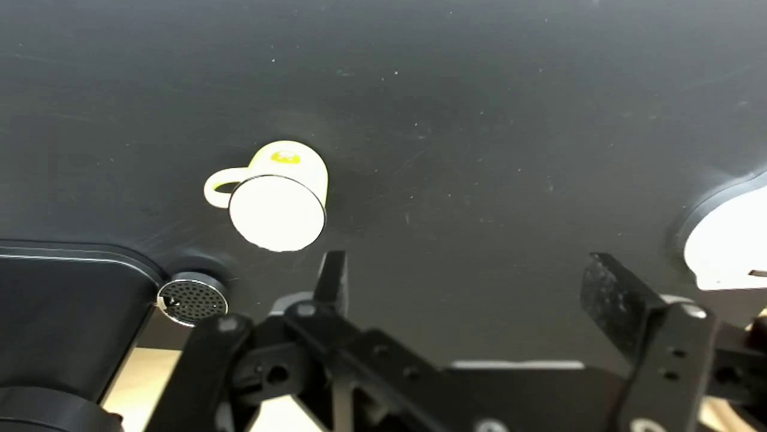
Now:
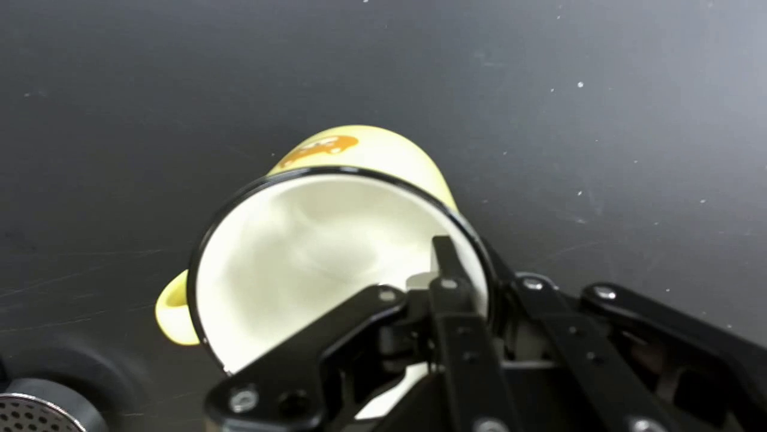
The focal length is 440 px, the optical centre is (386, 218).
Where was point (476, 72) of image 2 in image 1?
[341, 79]
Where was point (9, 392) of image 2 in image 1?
[174, 280]
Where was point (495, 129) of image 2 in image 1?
[362, 104]
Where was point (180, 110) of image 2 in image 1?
[203, 133]
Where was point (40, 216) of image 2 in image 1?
[155, 198]
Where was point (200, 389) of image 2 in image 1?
[262, 260]
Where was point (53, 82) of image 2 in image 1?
[138, 135]
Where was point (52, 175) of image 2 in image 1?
[154, 178]
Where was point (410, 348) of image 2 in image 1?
on the gripper
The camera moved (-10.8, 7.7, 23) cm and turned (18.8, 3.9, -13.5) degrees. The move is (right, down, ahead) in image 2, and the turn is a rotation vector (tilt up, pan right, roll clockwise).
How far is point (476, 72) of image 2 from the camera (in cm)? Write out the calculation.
Match in image 1: (341, 79)
Lens distortion: small
Corrected for the turn = (341, 79) rotated by (-18.8, -3.9, 13.5) degrees = (329, 216)
Parallax in x = 329 - 476 = -147 px
Pixels from centre = 329 - 386 = -57 px
Depth = (focal length * move right - pixels from centre * move ahead) / parallax = (440 * (-10.8) - (-57) * 23) / (-147) = (-4752 - (-1311)) / (-147) = -3441 / (-147) = 23.4 cm
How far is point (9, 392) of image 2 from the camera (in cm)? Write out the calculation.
Match in image 1: (174, 280)
Lens distortion: small
Corrected for the turn = (174, 280) rotated by (-18.8, -3.9, 13.5) degrees = (86, 380)
Parallax in x = 86 - 9 = 77 px
Pixels from centre = 86 - 386 = -300 px
Depth = (focal length * move right - pixels from centre * move ahead) / parallax = (440 * (-10.8) - (-300) * 23) / 77 = (-4752 - (-6900)) / 77 = 2148 / 77 = 27.9 cm
